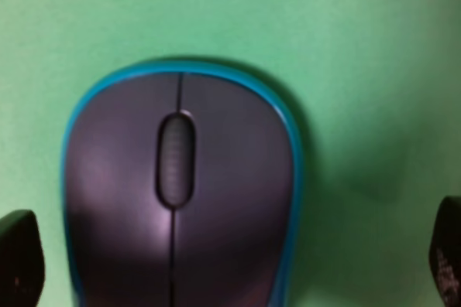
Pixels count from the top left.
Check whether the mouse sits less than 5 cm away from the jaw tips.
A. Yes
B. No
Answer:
A
